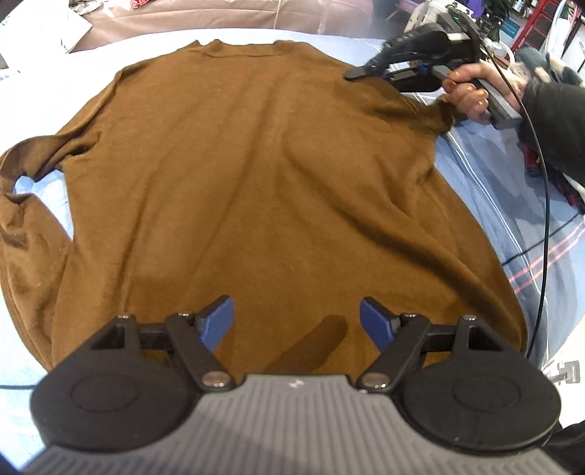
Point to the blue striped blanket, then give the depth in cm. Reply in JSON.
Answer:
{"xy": [519, 234], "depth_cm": 26.0}

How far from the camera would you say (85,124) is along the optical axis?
21.2cm

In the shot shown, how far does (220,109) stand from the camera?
9.72 inches

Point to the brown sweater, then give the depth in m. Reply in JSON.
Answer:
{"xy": [263, 175], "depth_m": 0.218}

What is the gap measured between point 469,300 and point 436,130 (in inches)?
8.78

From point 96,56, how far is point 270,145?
1.227 ft

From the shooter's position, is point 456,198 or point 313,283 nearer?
point 313,283

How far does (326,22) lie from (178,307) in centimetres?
114.2

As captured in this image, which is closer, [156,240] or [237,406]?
[237,406]

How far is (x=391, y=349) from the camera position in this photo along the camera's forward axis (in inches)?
2.92

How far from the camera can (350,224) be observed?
0.214 m

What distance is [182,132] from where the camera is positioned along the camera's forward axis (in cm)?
22.3

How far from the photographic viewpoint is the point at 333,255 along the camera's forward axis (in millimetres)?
198

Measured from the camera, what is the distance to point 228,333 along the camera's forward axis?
157 mm

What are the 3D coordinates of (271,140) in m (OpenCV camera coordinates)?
(-0.022, -0.088, 0.236)

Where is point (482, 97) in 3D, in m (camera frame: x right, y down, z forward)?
(0.216, -0.162, 0.229)

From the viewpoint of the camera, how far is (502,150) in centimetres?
34.6

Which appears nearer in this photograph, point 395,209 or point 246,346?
point 246,346

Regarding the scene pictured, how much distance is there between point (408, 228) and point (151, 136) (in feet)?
0.796
